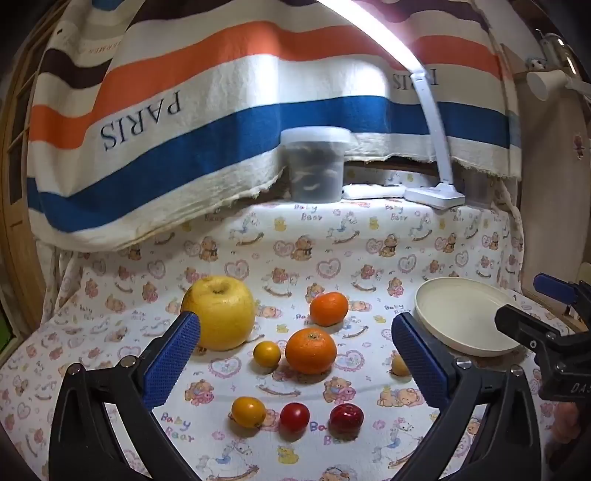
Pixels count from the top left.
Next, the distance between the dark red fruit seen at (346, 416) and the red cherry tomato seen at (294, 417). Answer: 40 millimetres
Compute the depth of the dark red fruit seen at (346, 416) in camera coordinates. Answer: 135 millimetres
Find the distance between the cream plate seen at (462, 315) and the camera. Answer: 257 millimetres
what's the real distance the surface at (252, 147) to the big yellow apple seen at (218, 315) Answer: 198 millimetres
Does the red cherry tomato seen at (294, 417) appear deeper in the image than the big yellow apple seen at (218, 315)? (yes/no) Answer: no
